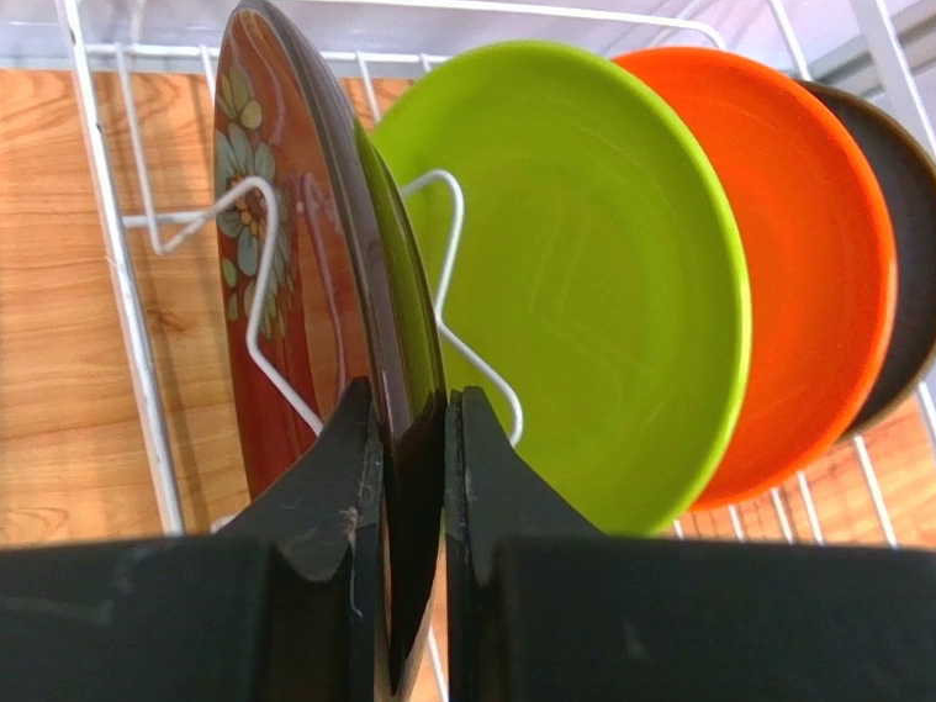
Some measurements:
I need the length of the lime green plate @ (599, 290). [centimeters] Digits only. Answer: 12.7
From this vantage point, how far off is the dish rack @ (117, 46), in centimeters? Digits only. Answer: 26.4
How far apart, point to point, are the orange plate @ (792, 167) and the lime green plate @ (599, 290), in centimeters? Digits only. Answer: 7.7
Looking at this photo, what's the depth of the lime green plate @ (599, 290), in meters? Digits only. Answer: 0.203
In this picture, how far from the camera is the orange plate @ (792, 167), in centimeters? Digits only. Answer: 23.0
